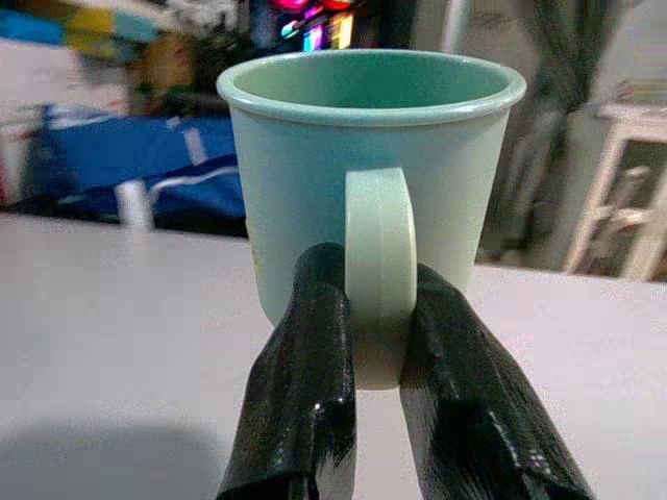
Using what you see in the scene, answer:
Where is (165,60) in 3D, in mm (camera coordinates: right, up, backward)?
(-385, 416, -963)

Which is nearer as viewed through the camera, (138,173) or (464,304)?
(464,304)

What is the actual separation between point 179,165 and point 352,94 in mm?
450

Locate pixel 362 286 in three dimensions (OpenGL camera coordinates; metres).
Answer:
(0.005, -0.007, -0.073)

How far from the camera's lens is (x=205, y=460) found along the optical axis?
0.235 meters

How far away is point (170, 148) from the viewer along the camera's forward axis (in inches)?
22.35

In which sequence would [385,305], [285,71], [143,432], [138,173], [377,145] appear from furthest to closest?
[138,173] > [143,432] > [285,71] > [377,145] > [385,305]

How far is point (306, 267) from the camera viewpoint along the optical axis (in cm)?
8.5

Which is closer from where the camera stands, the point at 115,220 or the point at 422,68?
the point at 422,68

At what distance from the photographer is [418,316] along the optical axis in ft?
0.236

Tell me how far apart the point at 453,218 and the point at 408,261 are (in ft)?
0.161

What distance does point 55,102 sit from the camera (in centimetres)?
67.5

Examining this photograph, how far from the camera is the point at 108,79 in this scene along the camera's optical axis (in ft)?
2.668

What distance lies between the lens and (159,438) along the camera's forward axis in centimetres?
24.6

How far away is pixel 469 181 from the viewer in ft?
0.369

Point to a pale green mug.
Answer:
(364, 177)

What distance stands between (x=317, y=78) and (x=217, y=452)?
8.14 inches

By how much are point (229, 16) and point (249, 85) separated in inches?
41.72
